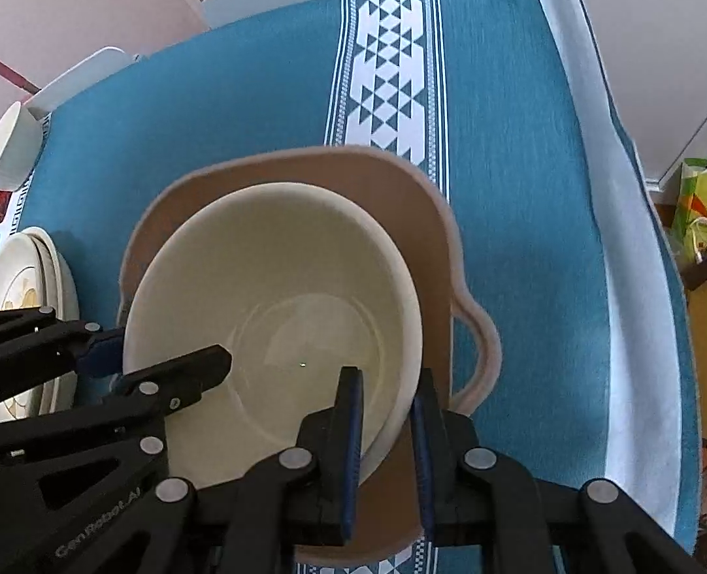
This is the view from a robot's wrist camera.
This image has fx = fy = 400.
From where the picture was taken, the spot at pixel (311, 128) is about 8.8 in away.
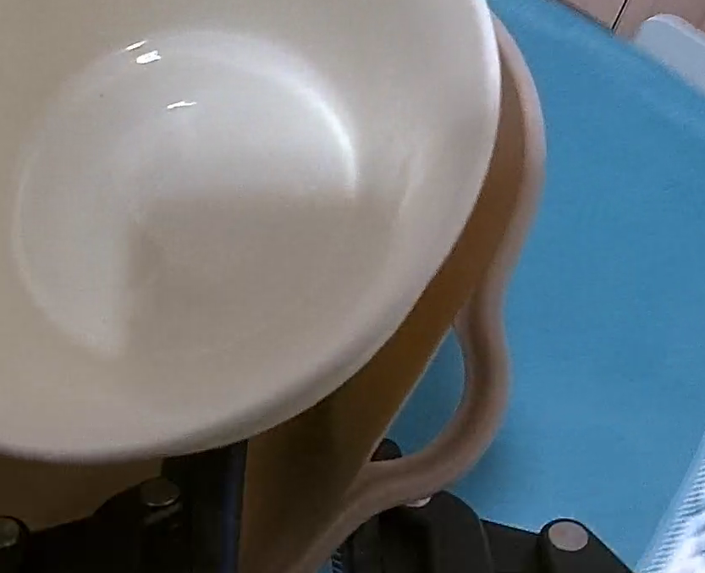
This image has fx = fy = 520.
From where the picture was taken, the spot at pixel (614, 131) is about 9.6 in away.
